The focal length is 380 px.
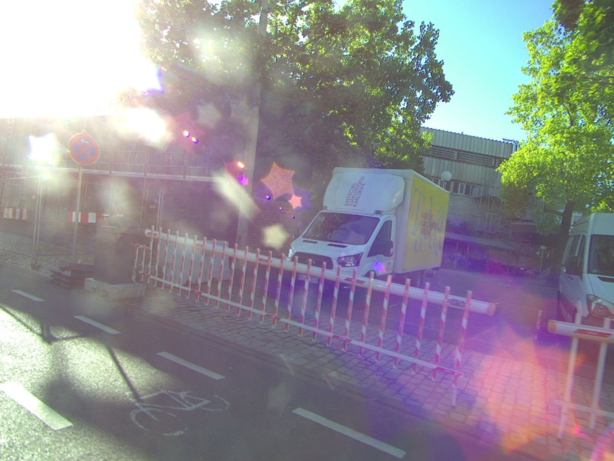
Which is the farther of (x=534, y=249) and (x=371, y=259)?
(x=534, y=249)

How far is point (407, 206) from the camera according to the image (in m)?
9.41

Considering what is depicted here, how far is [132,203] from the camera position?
64.9 feet

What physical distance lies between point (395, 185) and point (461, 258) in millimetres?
27655

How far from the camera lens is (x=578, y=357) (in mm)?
6188

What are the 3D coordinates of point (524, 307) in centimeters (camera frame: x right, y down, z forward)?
(665, 228, 1130)

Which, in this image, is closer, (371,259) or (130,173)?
(371,259)

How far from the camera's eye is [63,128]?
74.8 ft

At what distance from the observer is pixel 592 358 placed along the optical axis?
6281 mm

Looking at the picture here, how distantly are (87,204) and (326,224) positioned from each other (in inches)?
672

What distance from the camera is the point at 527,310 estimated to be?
35.2 feet

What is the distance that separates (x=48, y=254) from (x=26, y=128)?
17.7m

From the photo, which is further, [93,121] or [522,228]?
[522,228]

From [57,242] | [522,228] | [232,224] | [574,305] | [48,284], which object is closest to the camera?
[574,305]

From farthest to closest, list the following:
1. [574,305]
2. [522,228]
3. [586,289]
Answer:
[522,228] → [574,305] → [586,289]

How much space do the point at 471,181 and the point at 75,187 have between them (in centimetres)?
4081

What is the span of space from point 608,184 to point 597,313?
16.9 meters

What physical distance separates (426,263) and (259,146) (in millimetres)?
6640

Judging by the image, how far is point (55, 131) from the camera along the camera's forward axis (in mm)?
23234

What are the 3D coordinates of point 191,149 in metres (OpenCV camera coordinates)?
(-4.40, -2.98, 14.74)

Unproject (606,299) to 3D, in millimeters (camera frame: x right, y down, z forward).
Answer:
(4633, 1019, 5673)

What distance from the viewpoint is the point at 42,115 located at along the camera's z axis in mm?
21770

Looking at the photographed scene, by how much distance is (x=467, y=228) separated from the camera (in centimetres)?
3862
